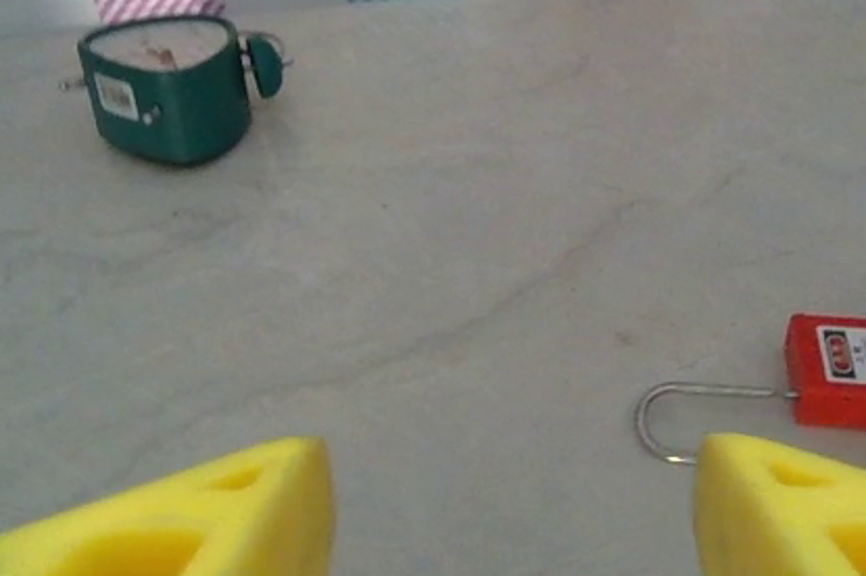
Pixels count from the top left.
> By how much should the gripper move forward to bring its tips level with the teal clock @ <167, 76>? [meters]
0.320 m
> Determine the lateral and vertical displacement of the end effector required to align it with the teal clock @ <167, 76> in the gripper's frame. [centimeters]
left 16.8 cm, down 6.3 cm
